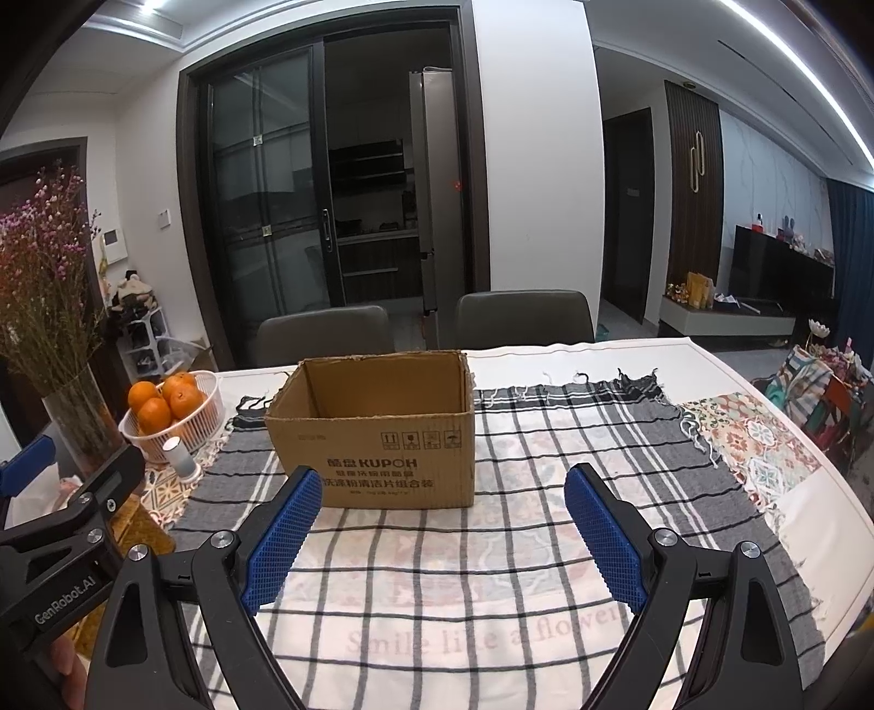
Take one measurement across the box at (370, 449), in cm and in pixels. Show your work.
Actual size ≈ 20.3 cm
Opposite edges: (367, 356), (373, 508)
Apparent size = √((373 − 367)² + (508 − 356)²) = 152 px
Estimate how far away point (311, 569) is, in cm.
32.3
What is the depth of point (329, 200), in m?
1.377
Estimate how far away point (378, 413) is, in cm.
49.8
